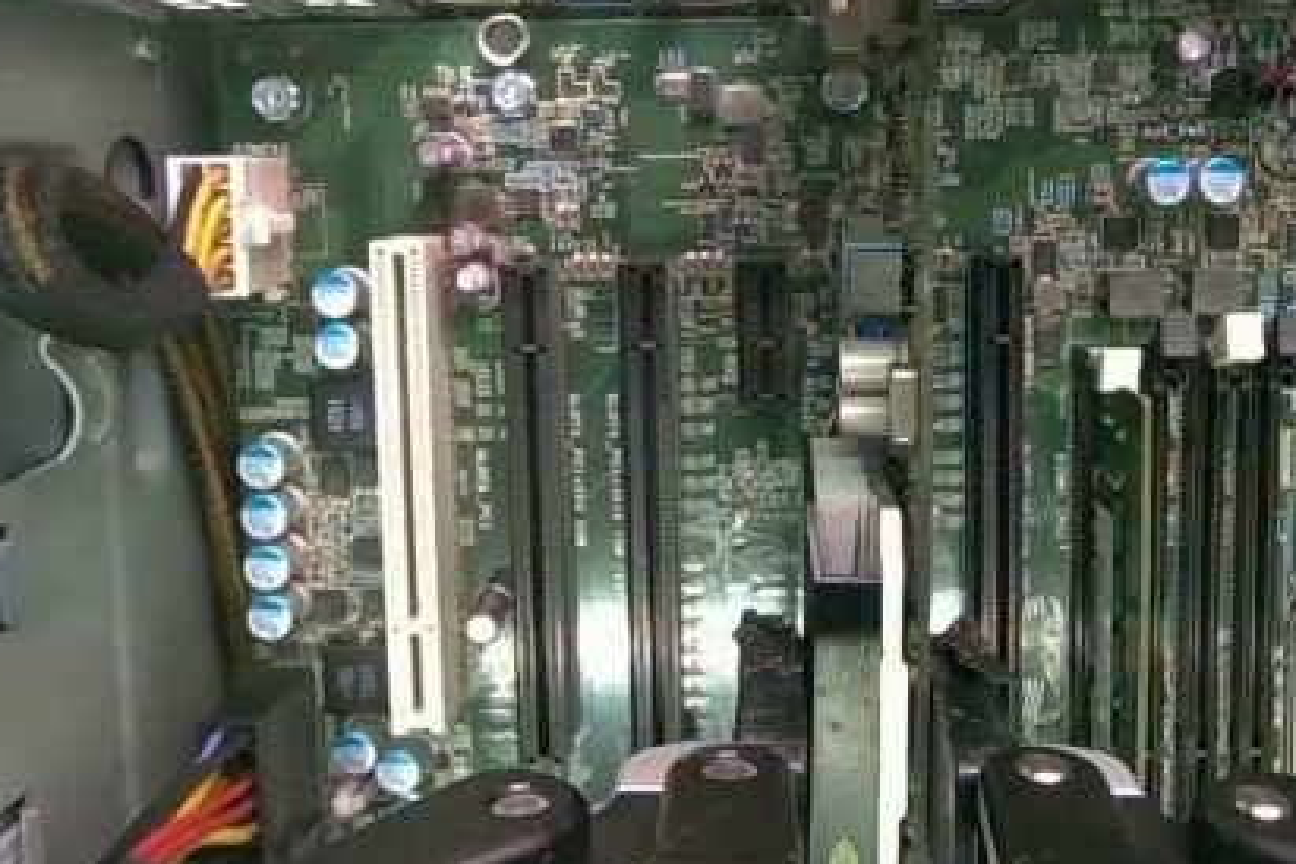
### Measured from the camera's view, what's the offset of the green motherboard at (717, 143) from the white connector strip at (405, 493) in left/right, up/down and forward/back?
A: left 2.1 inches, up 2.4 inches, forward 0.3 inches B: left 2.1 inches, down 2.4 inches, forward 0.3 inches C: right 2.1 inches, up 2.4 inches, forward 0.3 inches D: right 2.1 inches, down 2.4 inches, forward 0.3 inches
C

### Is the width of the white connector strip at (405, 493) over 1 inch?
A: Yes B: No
B

